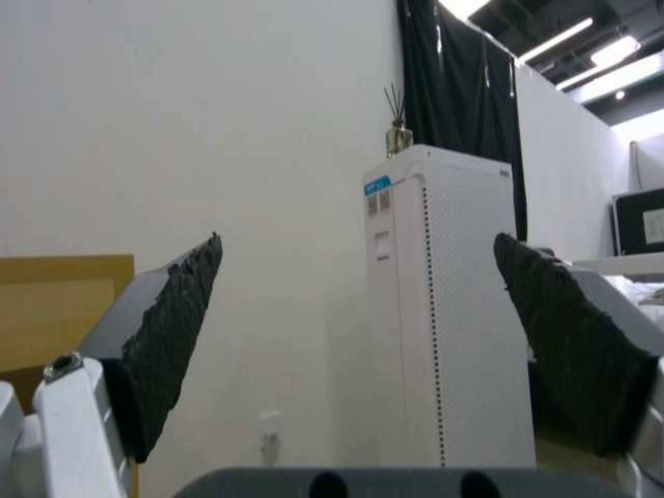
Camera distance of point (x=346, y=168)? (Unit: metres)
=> 1.630 m
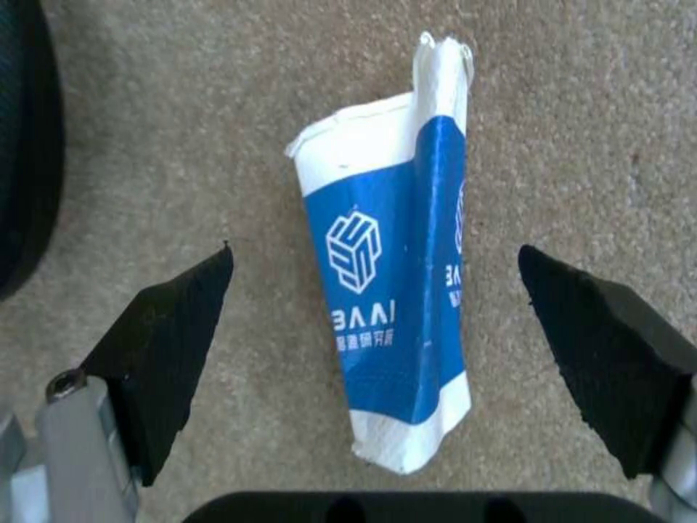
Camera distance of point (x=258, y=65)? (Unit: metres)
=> 0.237 m
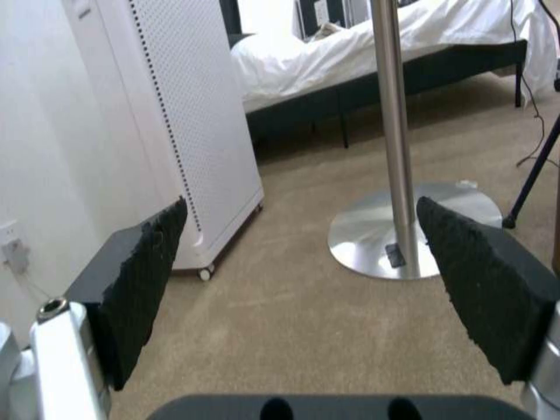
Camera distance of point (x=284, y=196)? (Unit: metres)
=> 1.589 m
